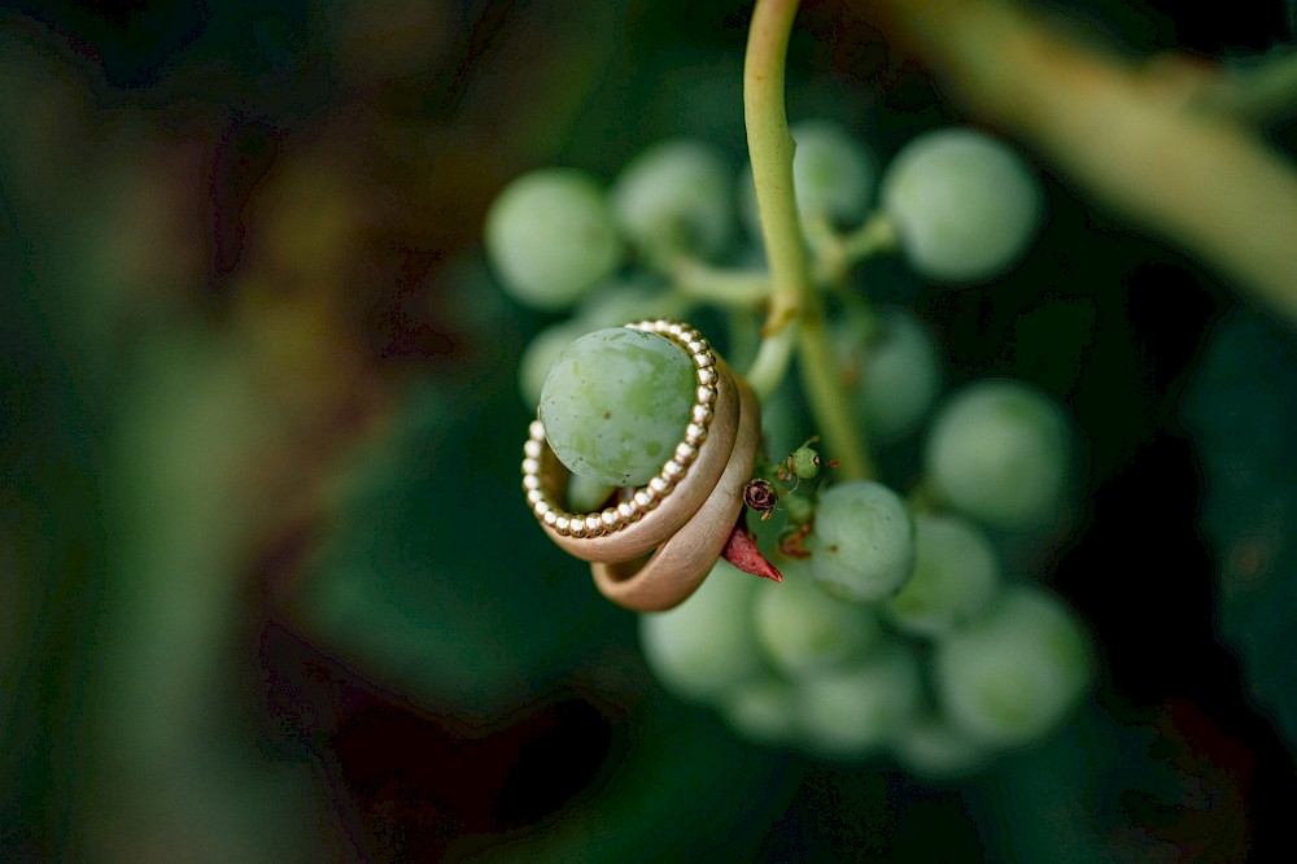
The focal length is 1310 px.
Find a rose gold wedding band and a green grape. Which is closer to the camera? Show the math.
Rose gold wedding band: at (694, 535), depth ≈ 9.5 cm
Green grape: at (961, 204), depth ≈ 12.3 cm
Compare the depths: 9.5 < 12.3
Answer: rose gold wedding band
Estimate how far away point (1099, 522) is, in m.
0.15
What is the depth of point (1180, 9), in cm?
14.2
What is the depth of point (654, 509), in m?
0.09
